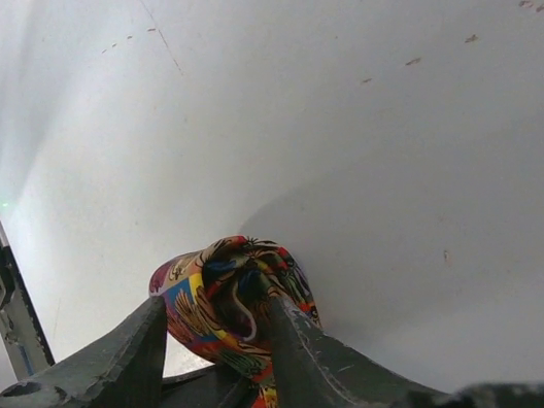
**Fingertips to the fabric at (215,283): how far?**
8 mm

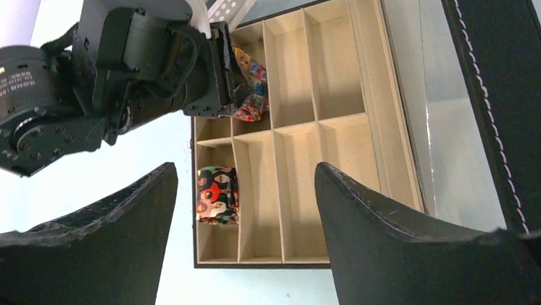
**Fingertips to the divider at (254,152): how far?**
305 mm

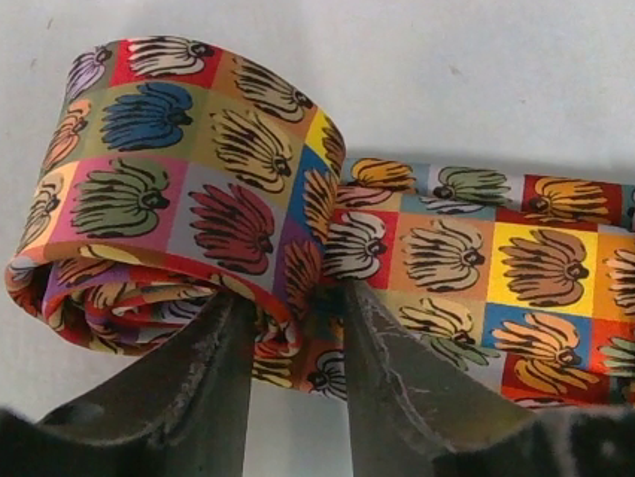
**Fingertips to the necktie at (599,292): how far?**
69 mm

